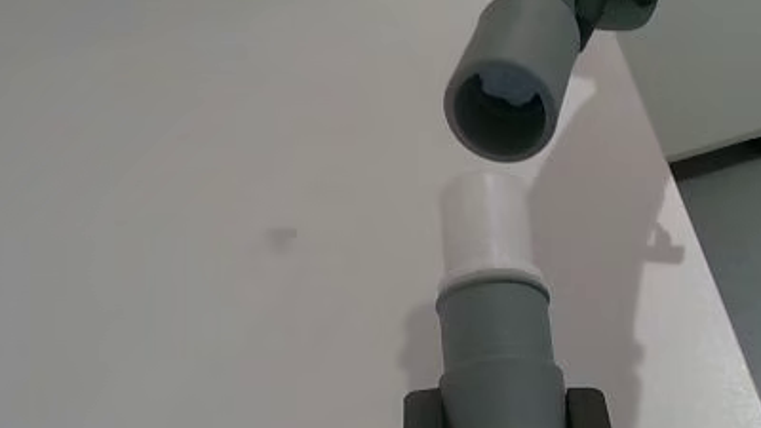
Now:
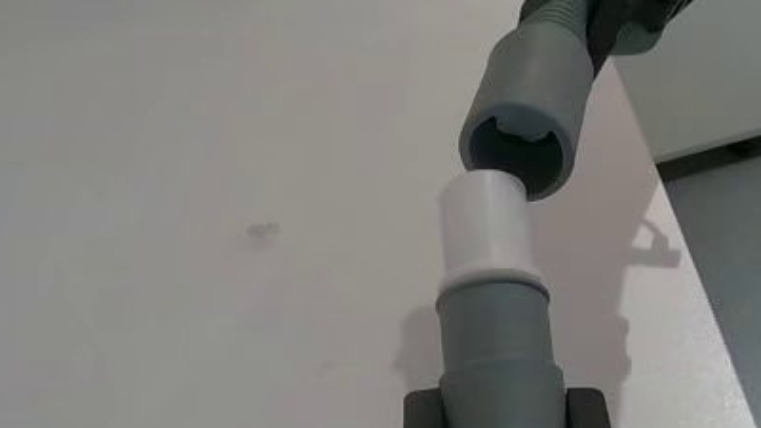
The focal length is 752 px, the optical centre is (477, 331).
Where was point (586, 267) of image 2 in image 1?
[600, 268]
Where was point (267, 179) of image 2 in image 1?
[285, 185]
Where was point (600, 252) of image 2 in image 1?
[613, 252]
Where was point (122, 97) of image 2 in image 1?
[144, 107]
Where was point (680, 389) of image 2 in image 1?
[693, 387]
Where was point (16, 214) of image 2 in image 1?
[43, 222]
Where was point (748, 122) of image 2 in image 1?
out of view
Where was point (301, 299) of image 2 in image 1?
[320, 302]
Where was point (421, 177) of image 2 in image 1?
[436, 181]
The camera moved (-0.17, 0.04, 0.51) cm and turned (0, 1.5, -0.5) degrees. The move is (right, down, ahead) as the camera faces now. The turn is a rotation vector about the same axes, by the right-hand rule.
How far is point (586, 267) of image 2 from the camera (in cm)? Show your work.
Match in image 1: (600, 268)
Lens distortion: small
Without the rotation = (600, 268) rotated by (0, -1.5, 0.5) degrees = (580, 269)
Parallax in x = 580 - 586 = -6 px, too small to triangulate
Depth ≈ 33.6 cm
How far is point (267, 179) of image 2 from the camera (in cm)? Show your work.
Match in image 1: (285, 185)
Lens distortion: small
Without the rotation = (285, 185) rotated by (0, -1.5, 0.5) degrees = (265, 182)
Parallax in y = 182 - 179 = 3 px, too small to triangulate
Depth ≈ 40.3 cm
